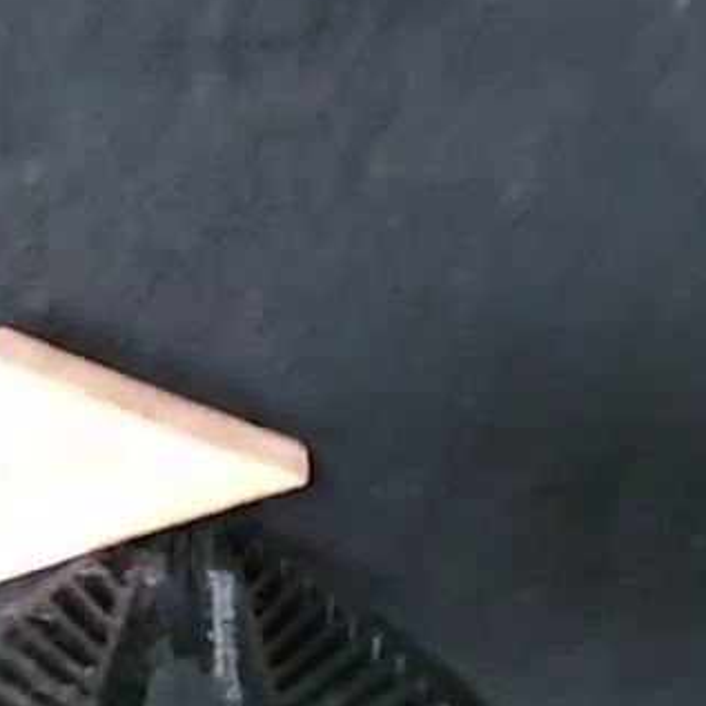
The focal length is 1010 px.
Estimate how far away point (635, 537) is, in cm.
11.4
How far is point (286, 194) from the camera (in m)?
0.097
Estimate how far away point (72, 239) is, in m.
0.100
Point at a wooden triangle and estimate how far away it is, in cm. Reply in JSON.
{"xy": [74, 473], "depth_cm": 11.0}
